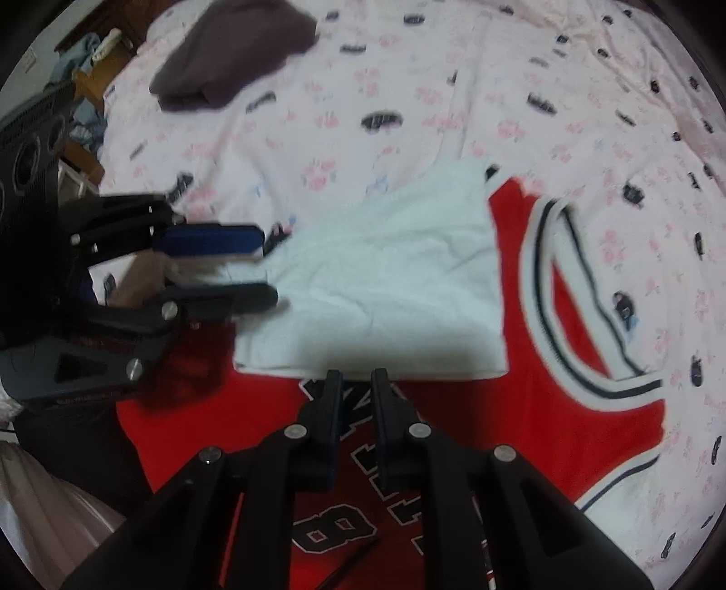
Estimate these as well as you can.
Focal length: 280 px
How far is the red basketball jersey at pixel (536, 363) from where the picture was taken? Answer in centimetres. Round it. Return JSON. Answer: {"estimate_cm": 12}
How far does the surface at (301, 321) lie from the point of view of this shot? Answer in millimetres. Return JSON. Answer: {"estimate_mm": 142}
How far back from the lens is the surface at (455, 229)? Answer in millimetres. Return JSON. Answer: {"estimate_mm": 135}
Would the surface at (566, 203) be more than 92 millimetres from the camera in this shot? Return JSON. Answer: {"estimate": true}
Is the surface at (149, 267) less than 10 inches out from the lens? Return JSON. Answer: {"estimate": true}
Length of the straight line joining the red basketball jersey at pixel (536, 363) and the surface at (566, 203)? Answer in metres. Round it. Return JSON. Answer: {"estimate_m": 0.10}
